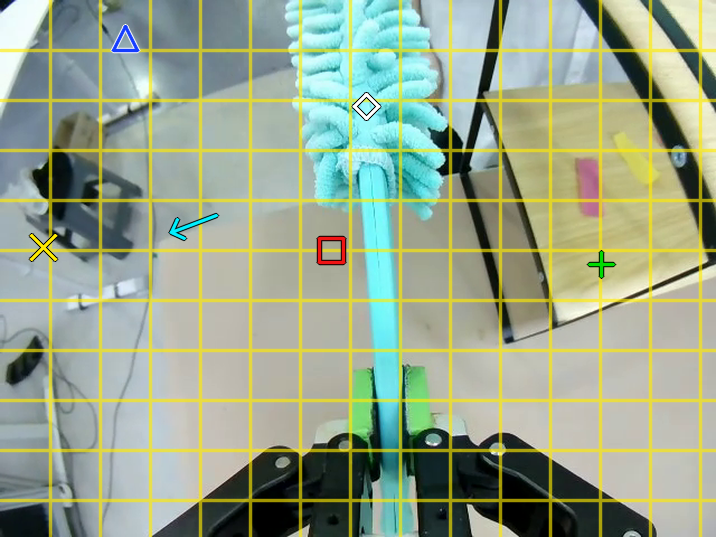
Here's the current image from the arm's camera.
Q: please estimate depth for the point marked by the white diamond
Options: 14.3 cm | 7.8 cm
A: 14.3 cm
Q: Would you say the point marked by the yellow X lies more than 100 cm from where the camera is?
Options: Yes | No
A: Yes
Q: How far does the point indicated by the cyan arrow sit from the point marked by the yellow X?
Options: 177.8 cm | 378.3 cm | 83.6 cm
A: 83.6 cm
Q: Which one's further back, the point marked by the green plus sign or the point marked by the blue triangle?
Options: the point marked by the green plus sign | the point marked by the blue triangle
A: the point marked by the blue triangle
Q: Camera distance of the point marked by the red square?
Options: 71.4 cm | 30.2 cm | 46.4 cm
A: 46.4 cm
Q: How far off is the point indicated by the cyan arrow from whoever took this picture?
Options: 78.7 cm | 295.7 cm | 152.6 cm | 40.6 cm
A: 152.6 cm
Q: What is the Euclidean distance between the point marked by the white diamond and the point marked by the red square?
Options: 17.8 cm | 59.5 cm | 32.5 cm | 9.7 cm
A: 32.5 cm
